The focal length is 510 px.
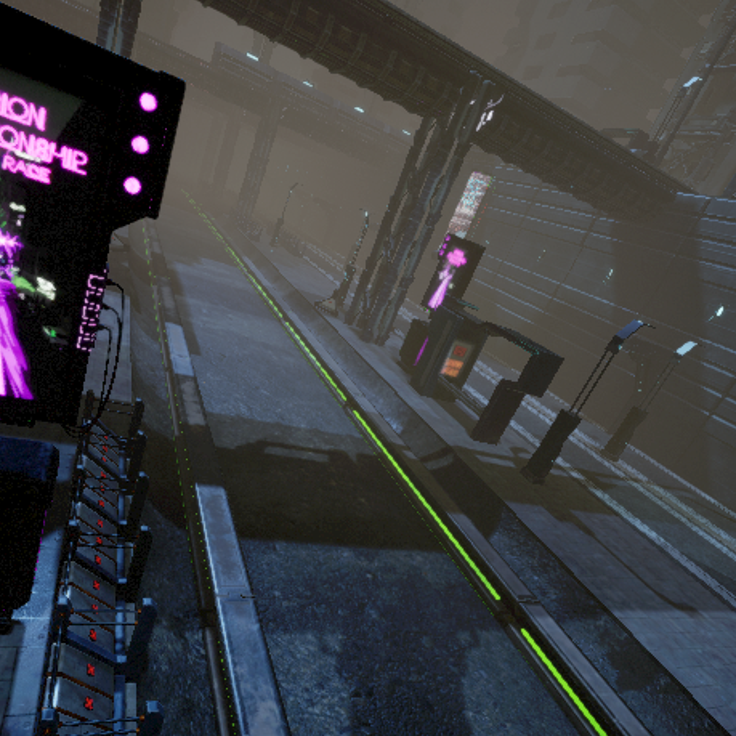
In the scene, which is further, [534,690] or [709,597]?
[709,597]

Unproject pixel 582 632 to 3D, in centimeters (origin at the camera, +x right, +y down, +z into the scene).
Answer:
(468, 587, 1126)

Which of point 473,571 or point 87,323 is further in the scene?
point 473,571

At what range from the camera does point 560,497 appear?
16.6 meters

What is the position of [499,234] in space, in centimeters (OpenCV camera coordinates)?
(941, -956, 4047)

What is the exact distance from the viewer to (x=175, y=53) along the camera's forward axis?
47.0 metres

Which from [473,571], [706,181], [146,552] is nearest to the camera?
[146,552]

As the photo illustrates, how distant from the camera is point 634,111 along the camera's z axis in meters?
61.7

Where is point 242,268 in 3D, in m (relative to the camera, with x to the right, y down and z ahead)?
(-9.13, -6.94, 36.88)

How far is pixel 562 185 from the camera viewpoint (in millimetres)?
27619

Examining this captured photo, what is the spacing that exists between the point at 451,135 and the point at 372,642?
69.1 ft

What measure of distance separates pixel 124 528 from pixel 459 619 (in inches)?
284

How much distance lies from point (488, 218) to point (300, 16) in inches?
990

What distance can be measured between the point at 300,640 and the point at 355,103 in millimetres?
81406

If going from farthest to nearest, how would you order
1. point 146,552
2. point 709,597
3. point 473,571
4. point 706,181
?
point 706,181
point 709,597
point 473,571
point 146,552

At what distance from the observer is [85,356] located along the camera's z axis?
4.59 meters

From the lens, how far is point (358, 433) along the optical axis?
1785cm

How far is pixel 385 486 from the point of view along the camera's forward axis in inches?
590

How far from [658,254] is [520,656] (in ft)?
82.3

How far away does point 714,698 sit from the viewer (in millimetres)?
9872

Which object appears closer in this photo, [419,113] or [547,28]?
[419,113]

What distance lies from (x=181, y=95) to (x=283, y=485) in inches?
397

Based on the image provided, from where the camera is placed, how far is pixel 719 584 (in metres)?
15.1
